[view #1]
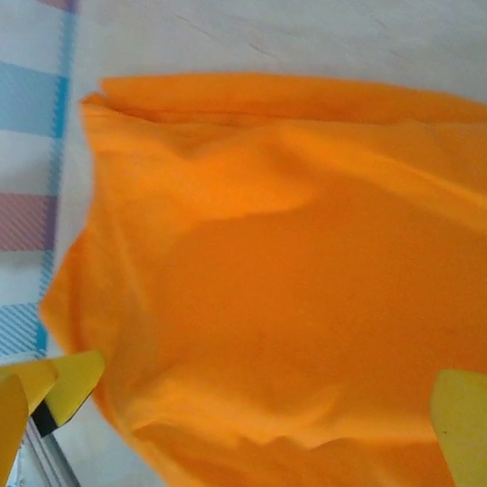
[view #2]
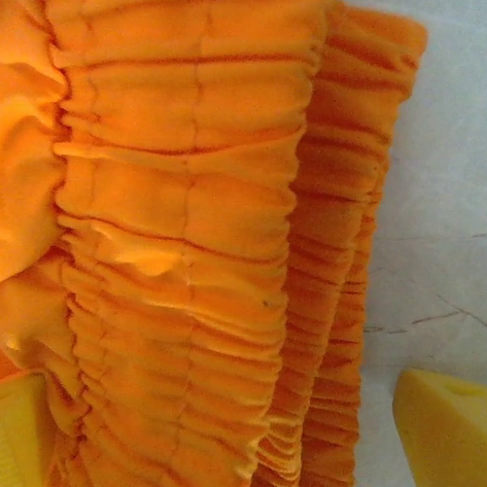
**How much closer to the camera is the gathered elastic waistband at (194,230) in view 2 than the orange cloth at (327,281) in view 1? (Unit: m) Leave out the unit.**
0.138

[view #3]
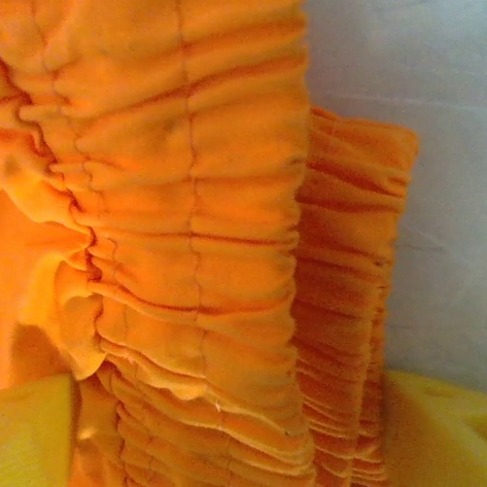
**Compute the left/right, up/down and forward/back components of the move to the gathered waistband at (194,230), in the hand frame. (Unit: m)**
left by 0.006 / up by 0.044 / back by 0.006

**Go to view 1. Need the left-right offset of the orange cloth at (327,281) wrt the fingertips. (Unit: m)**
right by 0.052

